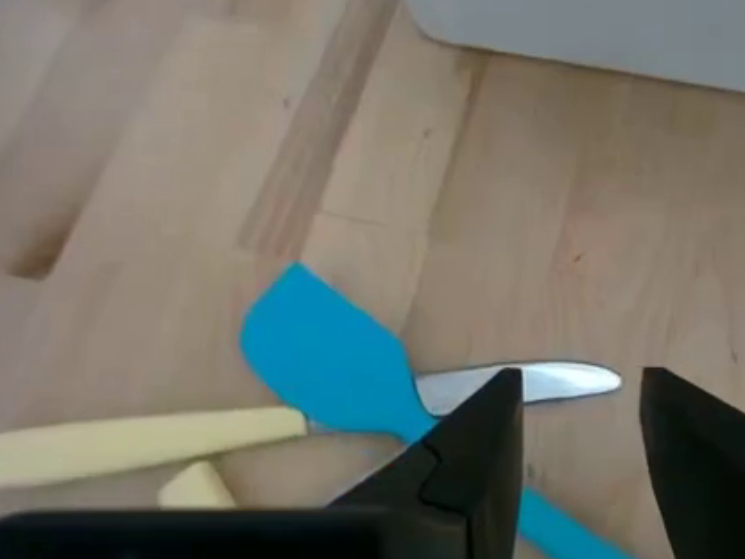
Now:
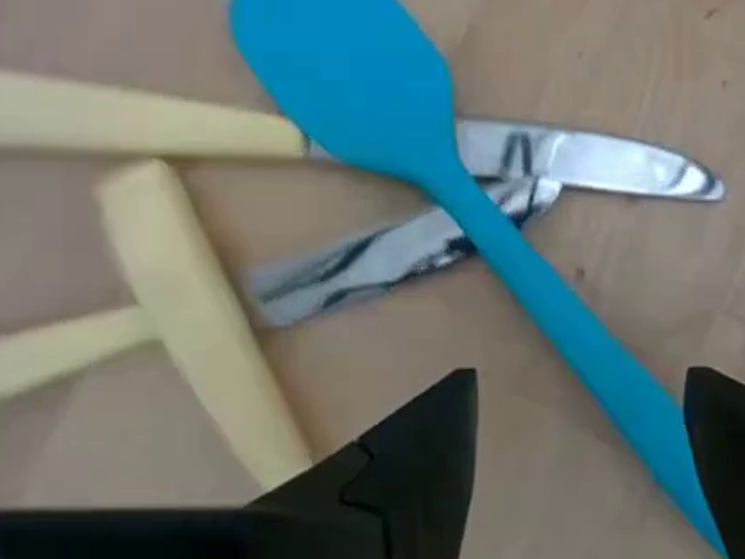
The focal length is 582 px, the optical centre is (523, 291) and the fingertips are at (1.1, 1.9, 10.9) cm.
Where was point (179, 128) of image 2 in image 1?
[214, 432]
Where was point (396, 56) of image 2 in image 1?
[363, 345]
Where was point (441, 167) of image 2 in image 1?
[407, 417]
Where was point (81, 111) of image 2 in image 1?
[144, 438]
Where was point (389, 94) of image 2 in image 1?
[362, 373]
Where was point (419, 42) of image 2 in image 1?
[375, 330]
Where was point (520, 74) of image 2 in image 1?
[455, 333]
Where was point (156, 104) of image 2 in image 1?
[194, 419]
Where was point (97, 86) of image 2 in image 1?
[154, 417]
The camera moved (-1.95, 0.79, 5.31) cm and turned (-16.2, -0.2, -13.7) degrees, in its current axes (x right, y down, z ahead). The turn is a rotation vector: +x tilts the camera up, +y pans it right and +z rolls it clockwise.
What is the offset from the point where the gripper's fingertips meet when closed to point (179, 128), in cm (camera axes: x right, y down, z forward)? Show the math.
Match in image 1: (214, 432)
Lens distortion: small
Without the rotation = (214, 432) rotated by (16.2, 0.2, 13.7) degrees = (215, 191)
Disparity in y = 191 - 128 = 63 px
Pixels from centre = 191 - 291 = -100 px
Depth = (focal length · move down - pixels from centre · move ahead) / disparity = (582 · 0.79 - (-100) · 5.31) / 63 = (459.78 - (-531)) / 63 = 990.78 / 63 = 15.7 cm
Right of the camera ≈ -9.4 cm
Down from the camera ≈ -4.5 cm
From the fingertips = (right, down, depth) - fingertips = (-9.4, -4.5, 15.7) - (1.1, 1.9, 10.9) = (-10.5, -6.4, 4.8) cm
Between the fingers? no
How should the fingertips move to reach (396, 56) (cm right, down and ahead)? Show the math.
Match in image 1: (363, 345)
Lens distortion: small
Without the rotation = (363, 345) rotated by (16.2, 0.2, 13.7) degrees = (373, 140)
Disparity in y = 140 - 56 = 84 px
Pixels from centre = 140 - 291 = -151 px
Depth = (focal length · move down - pixels from centre · move ahead) / disparity = (582 · 0.79 - (-151) · 5.31) / 84 = (459.78 - (-801.81)) / 84 = 1261.59 / 84 = 15.0 cm
Right of the camera = (x - centre x) · depth / focal length = (396 - 523) · 15.0 / 582 = -3.3 cm
Down from the camera = (y - centre y) · depth / focal length = (56 - 291) · 15.0 / 582 = -6.1 cm
From the fingertips = (right, down, depth) - fingertips = (-3.3, -6.1, 15.0) - (1.1, 1.9, 10.9) = (-4.4, -8.0, 4.1) cm
Between the fingers? no
